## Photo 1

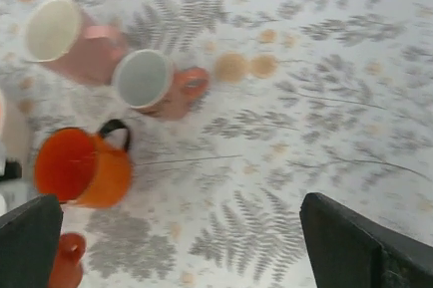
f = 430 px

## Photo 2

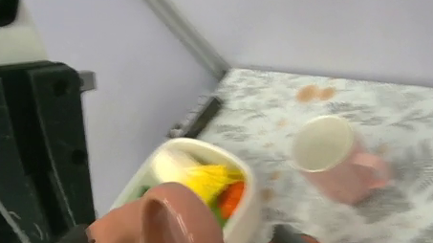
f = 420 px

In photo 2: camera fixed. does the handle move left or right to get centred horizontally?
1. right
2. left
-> 2
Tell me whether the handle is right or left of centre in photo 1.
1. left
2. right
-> 1
